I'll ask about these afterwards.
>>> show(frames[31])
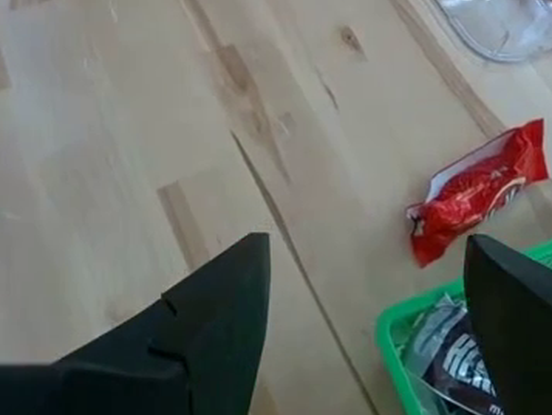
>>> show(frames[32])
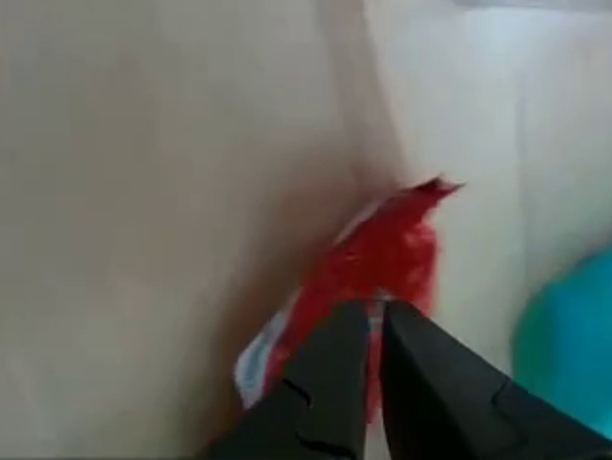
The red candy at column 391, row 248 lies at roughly 14.0 cm from the camera.
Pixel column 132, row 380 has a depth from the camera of 12.6 cm.
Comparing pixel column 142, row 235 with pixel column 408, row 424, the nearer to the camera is pixel column 408, row 424.
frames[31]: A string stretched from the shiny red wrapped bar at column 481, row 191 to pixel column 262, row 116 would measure 11.4 cm.
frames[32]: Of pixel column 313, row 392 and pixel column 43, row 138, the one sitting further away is pixel column 43, row 138.
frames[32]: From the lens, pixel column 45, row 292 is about 11.4 cm away.
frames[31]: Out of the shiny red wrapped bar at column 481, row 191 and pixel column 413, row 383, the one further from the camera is the shiny red wrapped bar at column 481, row 191.
